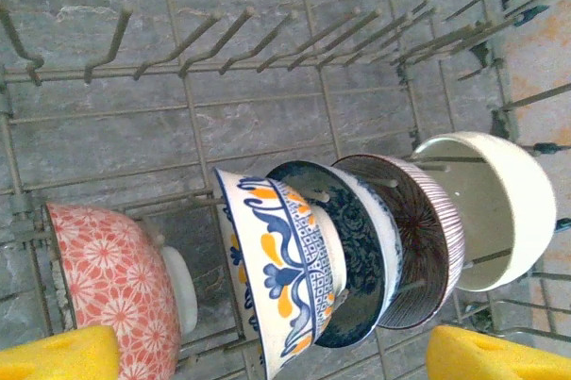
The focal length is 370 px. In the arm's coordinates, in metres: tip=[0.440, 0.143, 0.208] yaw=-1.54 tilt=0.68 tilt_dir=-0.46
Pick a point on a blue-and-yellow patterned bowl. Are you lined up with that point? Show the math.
Blue-and-yellow patterned bowl: pixel (280, 240)
Spot straight below the gripper: (202, 299)
Gap right in the image ≈ 0.026 m
Gap up in the image ≈ 0.029 m
Image right, in the arm's axes = (cos(yaw), sin(yaw)) = (cos(-1.54), sin(-1.54)) = (0.031, -1.000)
Image up, in the arm's axes = (-sin(yaw), cos(yaw)) = (1.000, 0.031)
Move = gap right × image right + gap up × image up = 0.026 × (0.031, -1.000) + 0.029 × (1.000, 0.031) = (0.030, -0.025) m
New position = tip + move = (0.440, 0.143) + (0.030, -0.025) = (0.470, 0.118) m
Length of the move = √(0.030² + (-0.025)²) = 0.039 m
Lined up (within 0.02 m)? 0.039 ≥ 0.02, so no
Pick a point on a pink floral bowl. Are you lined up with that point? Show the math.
Pink floral bowl: pixel (116, 274)
Spot straight below the gripper: (202, 299)
Gap right in the image ≈ -0.041 m
Gap up in the image ≈ 0.014 m
Image right, in the arm's axes = (cos(yaw), sin(yaw)) = (cos(-1.54), sin(-1.54)) = (0.031, -1.000)
Image up, in the arm's axes = (-sin(yaw), cos(yaw)) = (1.000, 0.031)
Move = gap right × image right + gap up × image up = -0.041 × (0.031, -1.000) + 0.014 × (1.000, 0.031) = (0.013, 0.041) m
New position = tip + move = (0.440, 0.143) + (0.013, 0.041) = (0.453, 0.184) m
Length of the move = √(0.013² + 0.041²) = 0.043 m
Lined up (within 0.02 m)? 0.043 ≥ 0.02, so no
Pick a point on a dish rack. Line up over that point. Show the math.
Dish rack: pixel (378, 352)
Spot straight below the gripper: (202, 299)
Gap right in the image ≈ 0.176 m
Gap up in the image ≈ -0.064 m
Image right, in the arm's axes = (cos(yaw), sin(yaw)) = (cos(-1.54), sin(-1.54)) = (0.031, -1.000)
Image up, in the arm's axes = (-sin(yaw), cos(yaw)) = (1.000, 0.031)
Move = gap right × image right + gap up × image up = 0.176 × (0.031, -1.000) + (-0.064) × (1.000, 0.031) = (-0.059, -0.178) m
New position = tip + move = (0.440, 0.143) + (-0.059, -0.178) = (0.381, -0.035) m
Length of the move = √((-0.059)² + (-0.178)²) = 0.188 m
Already lined up (within 0.02 m)? 0.188 ≥ 0.02, so no
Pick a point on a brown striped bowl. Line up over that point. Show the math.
Brown striped bowl: pixel (427, 218)
Spot straight below the gripper: (202, 299)
Gap right in the image ≈ 0.109 m
Gap up in the image ≈ 0.042 m
Image right, in the arm's axes = (cos(yaw), sin(yaw)) = (cos(-1.54), sin(-1.54)) = (0.031, -1.000)
Image up, in the arm's axes = (-sin(yaw), cos(yaw)) = (1.000, 0.031)
Move = gap right × image right + gap up × image up = 0.109 × (0.031, -1.000) + 0.042 × (1.000, 0.031) = (0.045, -0.108) m
New position = tip + move = (0.440, 0.143) + (0.045, -0.108) = (0.485, 0.035) m
Length of the move = √(0.045² + (-0.108)²) = 0.117 m
Already lined up (within 0.02 m)? 0.117 ≥ 0.02, so no
